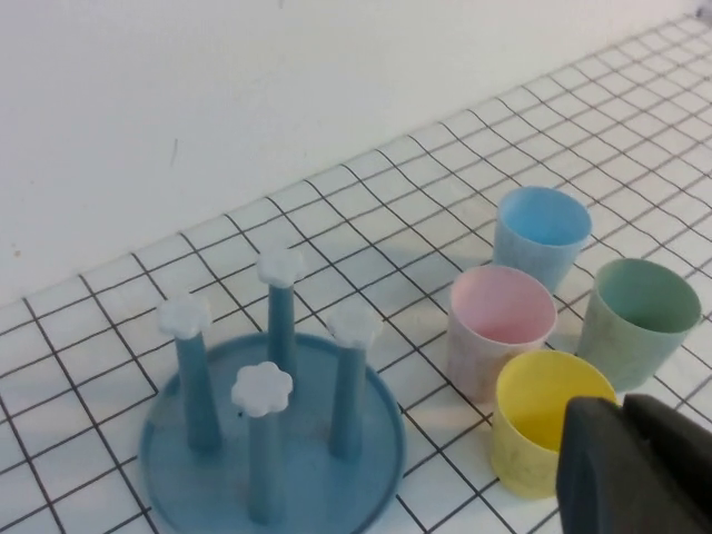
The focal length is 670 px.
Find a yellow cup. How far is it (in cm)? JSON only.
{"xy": [540, 381], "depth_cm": 46.6}
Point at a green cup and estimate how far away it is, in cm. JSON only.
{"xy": [643, 310], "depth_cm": 54.0}
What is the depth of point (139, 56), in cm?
51.6
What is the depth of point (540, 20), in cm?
83.1
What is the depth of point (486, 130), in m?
0.81
